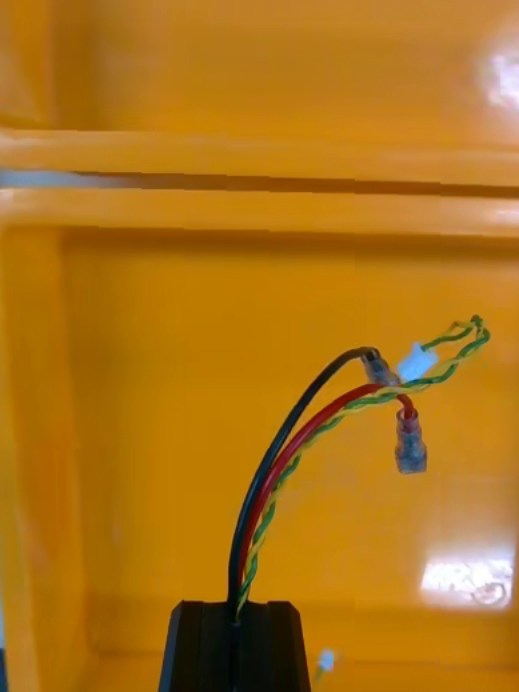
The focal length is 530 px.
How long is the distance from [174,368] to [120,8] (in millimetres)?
177

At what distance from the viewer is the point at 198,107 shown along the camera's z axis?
0.847 feet

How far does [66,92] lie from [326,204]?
145 mm

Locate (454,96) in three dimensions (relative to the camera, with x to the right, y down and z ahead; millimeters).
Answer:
(94, -121, 261)

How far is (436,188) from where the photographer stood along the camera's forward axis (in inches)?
8.32

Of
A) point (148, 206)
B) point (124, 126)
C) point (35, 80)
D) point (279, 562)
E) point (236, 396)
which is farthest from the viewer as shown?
point (279, 562)

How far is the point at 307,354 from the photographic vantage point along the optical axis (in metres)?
0.289

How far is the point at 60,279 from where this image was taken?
269mm

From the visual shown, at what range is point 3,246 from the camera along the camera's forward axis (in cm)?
20.9

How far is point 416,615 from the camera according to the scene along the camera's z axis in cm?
32.7

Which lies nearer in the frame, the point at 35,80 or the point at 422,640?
the point at 35,80

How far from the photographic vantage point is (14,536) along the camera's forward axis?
9.39 inches

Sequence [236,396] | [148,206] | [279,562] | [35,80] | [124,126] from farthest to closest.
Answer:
1. [279,562]
2. [236,396]
3. [124,126]
4. [35,80]
5. [148,206]

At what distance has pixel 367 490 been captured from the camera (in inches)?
12.11

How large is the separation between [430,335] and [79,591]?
0.258 metres

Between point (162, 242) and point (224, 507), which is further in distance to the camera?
point (224, 507)

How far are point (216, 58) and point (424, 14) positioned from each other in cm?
10.0

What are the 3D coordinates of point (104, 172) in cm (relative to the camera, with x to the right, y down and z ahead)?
(-6.2, -6.9, 20.8)

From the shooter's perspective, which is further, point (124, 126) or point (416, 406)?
point (416, 406)

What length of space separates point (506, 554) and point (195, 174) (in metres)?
0.284

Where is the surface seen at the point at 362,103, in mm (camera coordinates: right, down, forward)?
(50, -118, 260)

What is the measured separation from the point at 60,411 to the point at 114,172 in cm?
13.3

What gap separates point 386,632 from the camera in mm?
329
